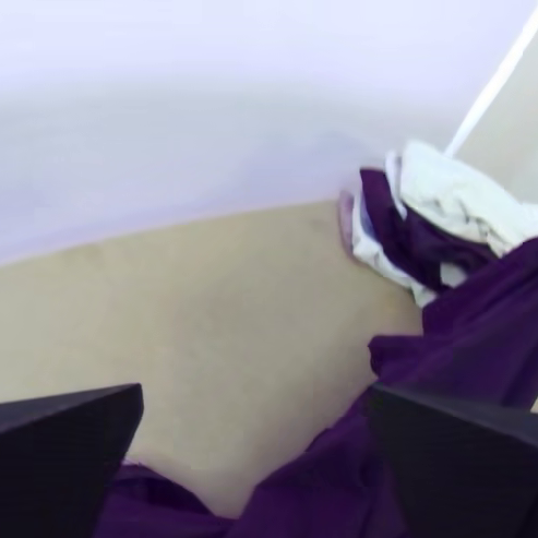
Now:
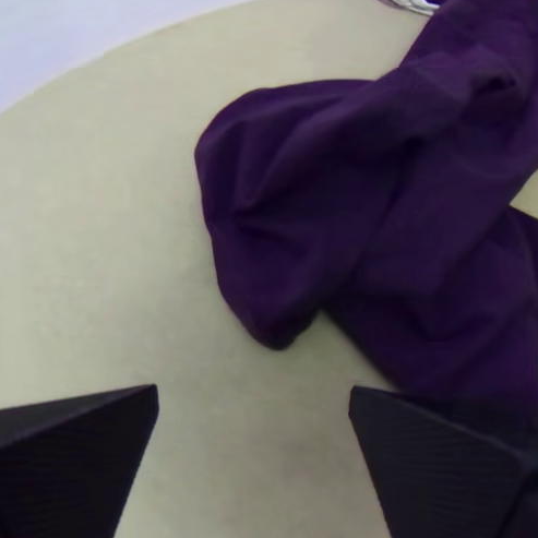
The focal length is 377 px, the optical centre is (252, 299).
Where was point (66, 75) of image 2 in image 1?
out of view
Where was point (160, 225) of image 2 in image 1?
out of view
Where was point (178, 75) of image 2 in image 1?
[57, 362]
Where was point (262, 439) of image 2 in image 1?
out of view
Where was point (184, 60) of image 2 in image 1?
[73, 333]
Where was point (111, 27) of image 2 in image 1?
[42, 203]
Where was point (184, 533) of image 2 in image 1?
out of view
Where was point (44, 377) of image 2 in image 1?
out of view
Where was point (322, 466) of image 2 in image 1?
out of view
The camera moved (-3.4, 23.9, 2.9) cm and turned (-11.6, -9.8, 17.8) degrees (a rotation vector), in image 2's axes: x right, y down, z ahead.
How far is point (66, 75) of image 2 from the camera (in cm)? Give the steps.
In image 1: out of view, so can't triangulate
Estimated depth ≈ 31.7 cm
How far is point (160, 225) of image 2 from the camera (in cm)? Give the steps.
In image 1: out of view, so can't triangulate
Estimated depth ≈ 21.9 cm
